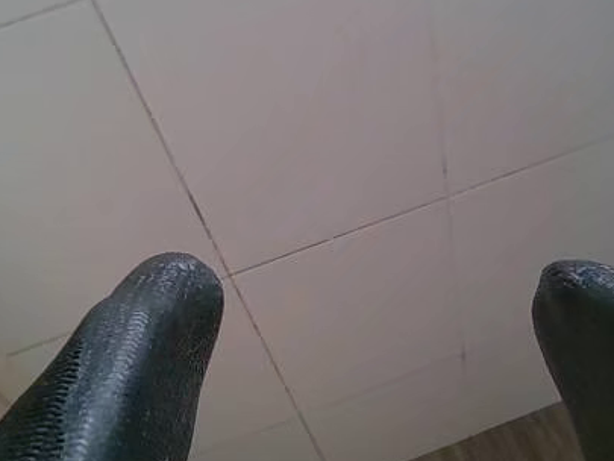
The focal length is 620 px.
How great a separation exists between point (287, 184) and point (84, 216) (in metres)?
0.143

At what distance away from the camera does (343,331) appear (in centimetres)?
59.6

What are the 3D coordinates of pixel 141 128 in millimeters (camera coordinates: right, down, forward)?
(-105, -65, 400)

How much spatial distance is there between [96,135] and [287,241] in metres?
0.170

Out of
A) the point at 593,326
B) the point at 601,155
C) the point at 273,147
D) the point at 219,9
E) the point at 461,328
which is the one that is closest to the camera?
the point at 593,326

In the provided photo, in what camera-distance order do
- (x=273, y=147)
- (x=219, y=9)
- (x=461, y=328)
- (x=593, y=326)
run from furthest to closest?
1. (x=461, y=328)
2. (x=273, y=147)
3. (x=219, y=9)
4. (x=593, y=326)

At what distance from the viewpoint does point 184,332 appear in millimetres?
84

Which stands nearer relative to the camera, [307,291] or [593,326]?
[593,326]

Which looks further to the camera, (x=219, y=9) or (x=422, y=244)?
(x=422, y=244)

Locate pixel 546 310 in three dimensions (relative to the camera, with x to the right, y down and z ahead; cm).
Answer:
(3.9, 1.3, 9.8)

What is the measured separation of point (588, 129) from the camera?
49.6 cm

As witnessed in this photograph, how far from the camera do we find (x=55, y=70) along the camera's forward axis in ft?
1.187

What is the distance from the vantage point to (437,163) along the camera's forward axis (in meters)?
0.481

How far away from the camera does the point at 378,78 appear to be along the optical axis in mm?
415

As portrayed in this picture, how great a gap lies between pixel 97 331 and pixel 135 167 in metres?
0.361

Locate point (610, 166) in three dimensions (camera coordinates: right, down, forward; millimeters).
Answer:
(267, -56, 531)

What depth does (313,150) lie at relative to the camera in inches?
17.47

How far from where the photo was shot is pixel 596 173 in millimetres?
533

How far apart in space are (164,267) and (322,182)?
0.377 m

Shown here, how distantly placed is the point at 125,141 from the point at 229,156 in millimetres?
69

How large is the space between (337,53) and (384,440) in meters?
0.539

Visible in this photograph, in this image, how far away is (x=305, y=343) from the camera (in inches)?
23.39

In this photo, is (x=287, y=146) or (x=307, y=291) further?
(x=307, y=291)
